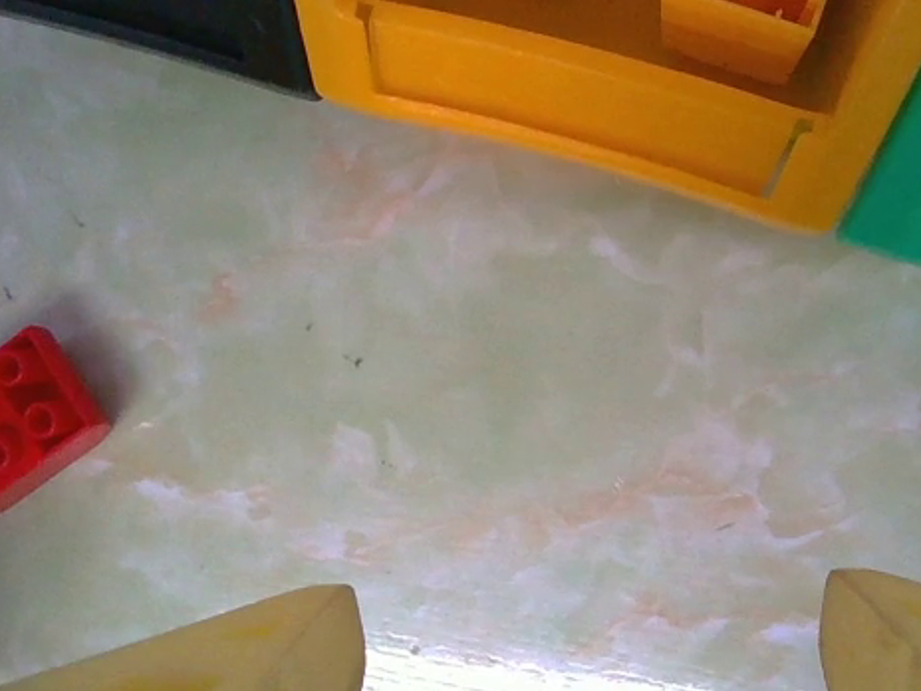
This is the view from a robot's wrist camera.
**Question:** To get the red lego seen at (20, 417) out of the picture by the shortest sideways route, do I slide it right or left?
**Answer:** left

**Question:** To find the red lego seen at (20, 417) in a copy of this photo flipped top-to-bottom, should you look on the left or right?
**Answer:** left

